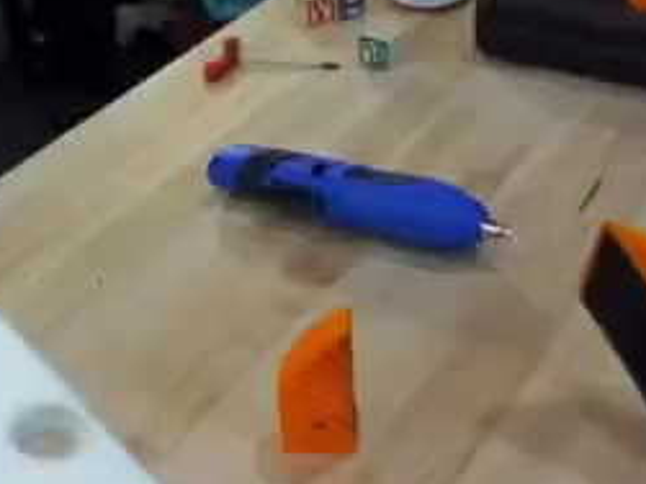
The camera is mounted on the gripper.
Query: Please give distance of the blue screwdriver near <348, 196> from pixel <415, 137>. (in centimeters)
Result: 14.6 cm
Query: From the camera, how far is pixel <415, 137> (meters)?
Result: 0.777 m
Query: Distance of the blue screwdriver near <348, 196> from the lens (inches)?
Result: 25.7 in
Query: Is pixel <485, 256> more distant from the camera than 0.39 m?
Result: yes
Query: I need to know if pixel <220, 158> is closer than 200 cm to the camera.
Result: yes
